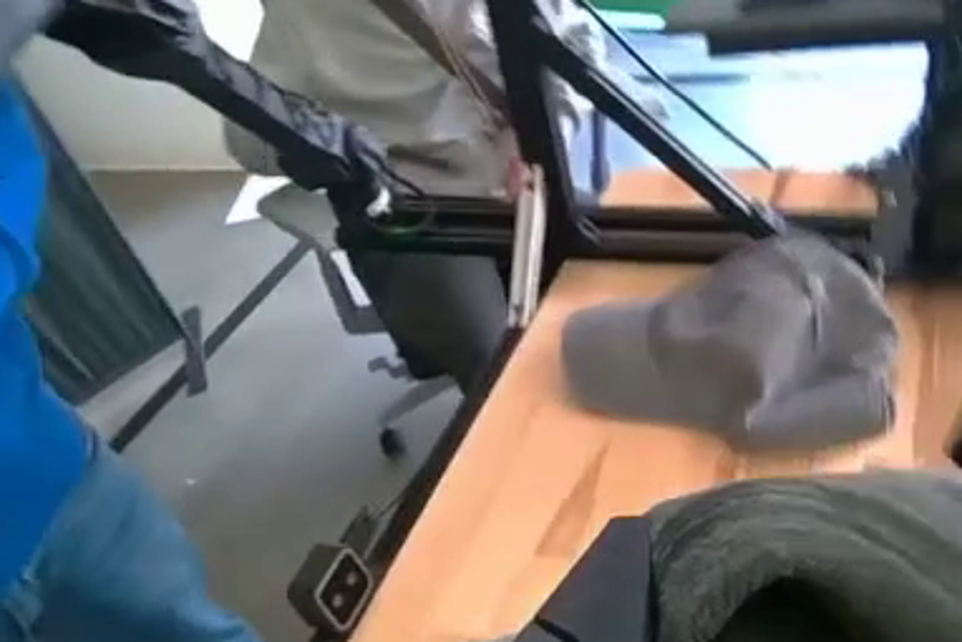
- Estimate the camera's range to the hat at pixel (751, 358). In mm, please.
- 603 millimetres
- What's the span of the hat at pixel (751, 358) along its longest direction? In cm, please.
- 27.3 centimetres
